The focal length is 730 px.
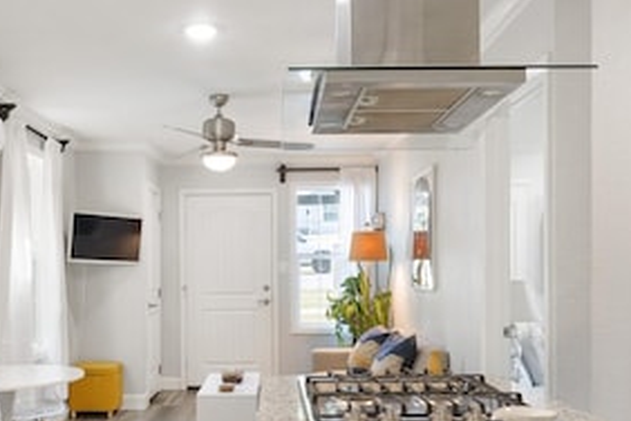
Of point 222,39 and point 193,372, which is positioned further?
point 193,372

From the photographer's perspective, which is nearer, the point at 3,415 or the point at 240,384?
the point at 3,415

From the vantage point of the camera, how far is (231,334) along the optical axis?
24.9ft

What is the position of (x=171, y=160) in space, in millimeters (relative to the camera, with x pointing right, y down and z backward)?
(-1539, -522, -7673)

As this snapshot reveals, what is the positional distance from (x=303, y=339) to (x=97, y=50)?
175 inches

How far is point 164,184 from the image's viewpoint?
306 inches

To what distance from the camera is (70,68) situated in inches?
169

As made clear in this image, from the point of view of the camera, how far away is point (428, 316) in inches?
210

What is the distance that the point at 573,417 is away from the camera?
6.35 ft

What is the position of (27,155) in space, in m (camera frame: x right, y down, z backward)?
(-2.15, -0.40, -5.32)

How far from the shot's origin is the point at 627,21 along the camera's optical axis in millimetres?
2969

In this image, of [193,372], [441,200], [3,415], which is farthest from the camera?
[193,372]

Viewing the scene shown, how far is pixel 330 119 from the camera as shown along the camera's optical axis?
2180 millimetres

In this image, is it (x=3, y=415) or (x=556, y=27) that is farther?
(x=3, y=415)

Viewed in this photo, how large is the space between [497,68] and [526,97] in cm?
142

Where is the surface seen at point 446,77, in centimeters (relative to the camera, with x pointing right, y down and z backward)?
(31, -32, -185)

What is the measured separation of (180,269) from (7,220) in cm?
306

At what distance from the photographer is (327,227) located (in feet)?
25.7

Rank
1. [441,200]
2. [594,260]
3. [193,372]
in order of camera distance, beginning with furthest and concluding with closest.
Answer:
1. [193,372]
2. [441,200]
3. [594,260]

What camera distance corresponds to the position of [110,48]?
3.93 metres

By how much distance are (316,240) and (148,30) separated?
440 centimetres

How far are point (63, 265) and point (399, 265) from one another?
9.62ft

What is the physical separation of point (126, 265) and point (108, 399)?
1253 mm
